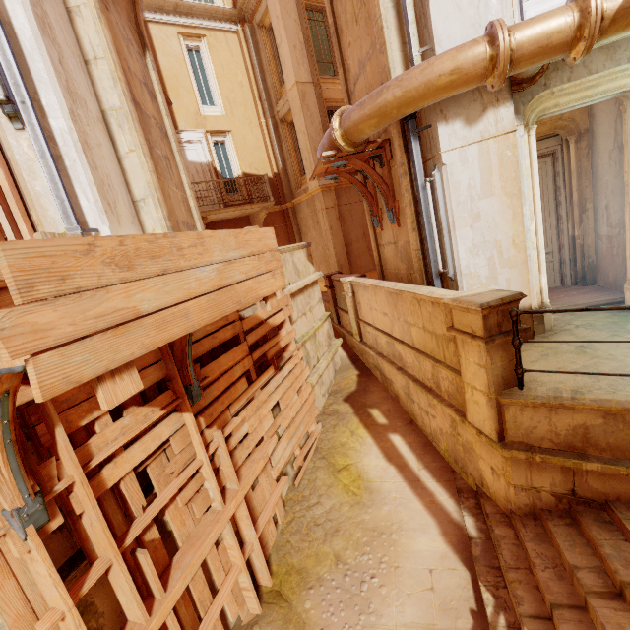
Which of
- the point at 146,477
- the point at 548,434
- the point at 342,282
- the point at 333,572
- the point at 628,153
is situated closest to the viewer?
the point at 146,477

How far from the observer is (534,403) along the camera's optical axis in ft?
11.8

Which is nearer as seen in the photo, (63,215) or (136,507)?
(136,507)

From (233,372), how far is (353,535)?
124 inches

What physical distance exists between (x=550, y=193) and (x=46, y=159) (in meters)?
8.84

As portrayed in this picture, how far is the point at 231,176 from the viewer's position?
49.6 feet

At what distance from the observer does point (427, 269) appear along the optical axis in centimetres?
559

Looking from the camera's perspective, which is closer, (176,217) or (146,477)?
(146,477)

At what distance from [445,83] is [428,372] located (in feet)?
14.1

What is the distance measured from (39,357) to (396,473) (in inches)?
234

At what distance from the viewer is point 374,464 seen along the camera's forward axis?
6074mm

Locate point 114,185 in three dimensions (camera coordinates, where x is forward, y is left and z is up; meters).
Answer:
(4.27, 2.72, 1.75)

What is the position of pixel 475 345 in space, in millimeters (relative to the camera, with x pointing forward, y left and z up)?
(3869, -1977, -369)

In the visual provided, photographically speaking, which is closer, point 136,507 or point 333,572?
point 136,507

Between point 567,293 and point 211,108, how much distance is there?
15.4 metres

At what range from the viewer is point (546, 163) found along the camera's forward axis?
6805 millimetres

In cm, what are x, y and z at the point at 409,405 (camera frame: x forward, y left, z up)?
(690, -206, -197)

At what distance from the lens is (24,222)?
11.5 feet

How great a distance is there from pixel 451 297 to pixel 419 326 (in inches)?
55.4

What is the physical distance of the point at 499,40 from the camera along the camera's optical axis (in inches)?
146

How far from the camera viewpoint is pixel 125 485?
9.43ft

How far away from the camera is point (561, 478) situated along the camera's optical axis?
3.72m

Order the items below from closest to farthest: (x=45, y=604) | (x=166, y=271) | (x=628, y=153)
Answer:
(x=166, y=271) < (x=45, y=604) < (x=628, y=153)
